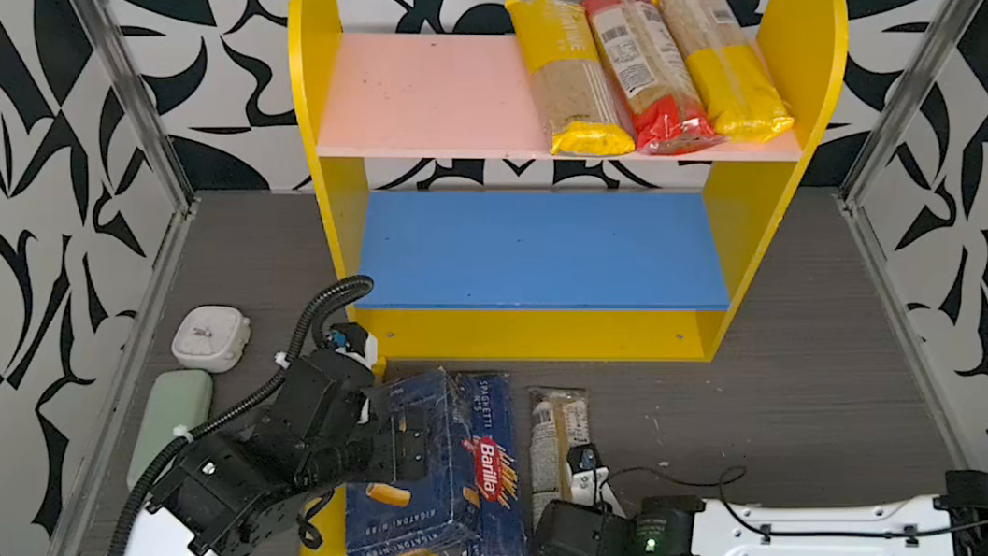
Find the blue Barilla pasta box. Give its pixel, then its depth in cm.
(416, 519), 77.0 cm
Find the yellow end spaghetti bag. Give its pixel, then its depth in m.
(741, 92), 0.719 m
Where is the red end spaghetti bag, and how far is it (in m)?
(651, 75), 0.729 m
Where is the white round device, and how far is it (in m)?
(207, 337), 1.001 m
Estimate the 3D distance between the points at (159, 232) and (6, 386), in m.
0.45
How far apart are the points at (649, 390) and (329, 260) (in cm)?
48.0
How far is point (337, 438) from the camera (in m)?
0.56
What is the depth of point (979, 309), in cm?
96.2
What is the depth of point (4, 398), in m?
0.82
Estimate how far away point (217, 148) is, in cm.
119.9
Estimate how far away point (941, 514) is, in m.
0.46
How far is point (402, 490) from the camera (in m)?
0.80
